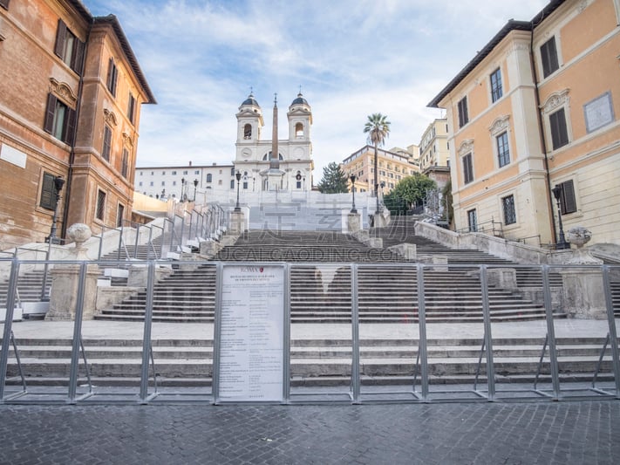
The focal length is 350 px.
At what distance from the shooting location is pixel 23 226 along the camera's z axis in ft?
55.4

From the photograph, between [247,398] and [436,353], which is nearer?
[247,398]

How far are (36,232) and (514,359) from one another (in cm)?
2082

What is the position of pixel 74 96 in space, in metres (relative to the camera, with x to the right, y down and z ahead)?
(-14.14, -8.16, 21.15)

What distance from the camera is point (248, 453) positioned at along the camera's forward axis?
3334 millimetres

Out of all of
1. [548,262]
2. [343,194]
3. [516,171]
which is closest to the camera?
[548,262]

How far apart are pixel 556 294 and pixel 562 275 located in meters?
0.72

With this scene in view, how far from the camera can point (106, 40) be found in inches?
885

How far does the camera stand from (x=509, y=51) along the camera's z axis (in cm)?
2251

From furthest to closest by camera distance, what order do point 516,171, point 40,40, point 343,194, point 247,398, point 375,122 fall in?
point 375,122, point 343,194, point 516,171, point 40,40, point 247,398

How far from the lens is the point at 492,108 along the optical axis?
24287 mm

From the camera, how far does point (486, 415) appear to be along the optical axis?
435 centimetres

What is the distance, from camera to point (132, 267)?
37.2ft

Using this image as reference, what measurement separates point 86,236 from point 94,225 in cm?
1281

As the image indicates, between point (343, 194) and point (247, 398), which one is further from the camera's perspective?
point (343, 194)

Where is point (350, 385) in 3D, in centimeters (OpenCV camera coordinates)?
(58, 218, 506)

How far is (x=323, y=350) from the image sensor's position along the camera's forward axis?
20.5 feet

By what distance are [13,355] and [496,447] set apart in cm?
738

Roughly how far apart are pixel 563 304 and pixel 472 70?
70.9 feet

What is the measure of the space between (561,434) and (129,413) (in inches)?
194

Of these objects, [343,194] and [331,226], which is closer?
[331,226]

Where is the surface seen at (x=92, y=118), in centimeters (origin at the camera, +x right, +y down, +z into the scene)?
(-1309, -687, 2123)

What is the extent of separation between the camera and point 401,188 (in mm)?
52092
